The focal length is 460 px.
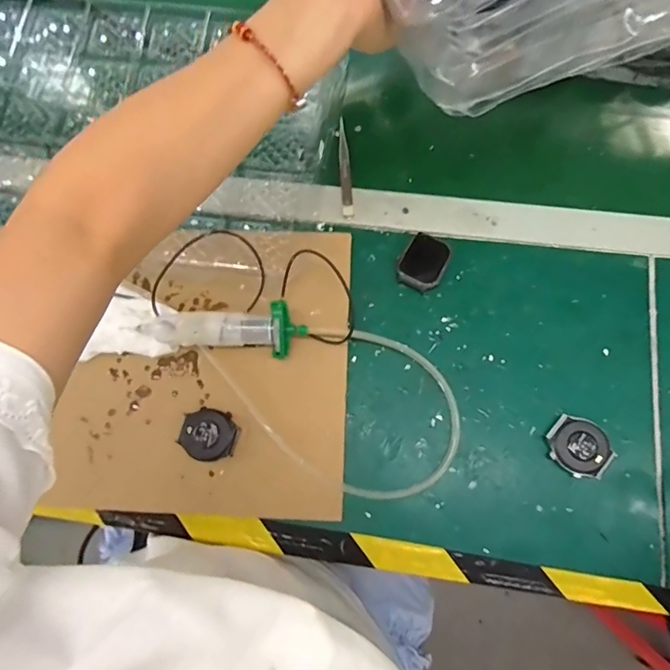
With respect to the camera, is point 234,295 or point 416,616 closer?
point 234,295

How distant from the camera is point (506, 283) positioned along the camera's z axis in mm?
428

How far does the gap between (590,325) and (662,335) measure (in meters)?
0.063

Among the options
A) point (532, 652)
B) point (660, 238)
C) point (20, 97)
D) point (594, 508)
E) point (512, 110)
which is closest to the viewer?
point (594, 508)

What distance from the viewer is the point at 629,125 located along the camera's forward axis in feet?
2.259

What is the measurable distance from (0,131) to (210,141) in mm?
365

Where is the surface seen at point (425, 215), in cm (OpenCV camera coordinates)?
(8.8, -11.6, 44.4)

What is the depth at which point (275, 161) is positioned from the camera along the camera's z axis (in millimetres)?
470

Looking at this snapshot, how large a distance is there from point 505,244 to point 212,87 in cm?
29.9

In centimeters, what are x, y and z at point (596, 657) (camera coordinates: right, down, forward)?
(56.4, 69.6, 98.5)

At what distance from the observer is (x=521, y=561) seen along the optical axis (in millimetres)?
367

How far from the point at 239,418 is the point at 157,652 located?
23.3 cm

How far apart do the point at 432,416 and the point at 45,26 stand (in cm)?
59.8

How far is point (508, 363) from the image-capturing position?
1.343 ft

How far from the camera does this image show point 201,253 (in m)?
0.448

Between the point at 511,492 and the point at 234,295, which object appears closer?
the point at 511,492

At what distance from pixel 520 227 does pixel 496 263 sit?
4.3 cm

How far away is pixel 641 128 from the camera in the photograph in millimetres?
679

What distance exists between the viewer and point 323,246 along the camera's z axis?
1.440ft

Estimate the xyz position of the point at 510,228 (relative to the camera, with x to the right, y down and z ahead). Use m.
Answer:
(0.168, -0.102, 0.438)

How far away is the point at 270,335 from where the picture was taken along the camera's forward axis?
0.392 m

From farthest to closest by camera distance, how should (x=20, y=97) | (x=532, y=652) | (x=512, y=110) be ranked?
1. (x=532, y=652)
2. (x=512, y=110)
3. (x=20, y=97)

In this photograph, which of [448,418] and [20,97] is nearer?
[448,418]
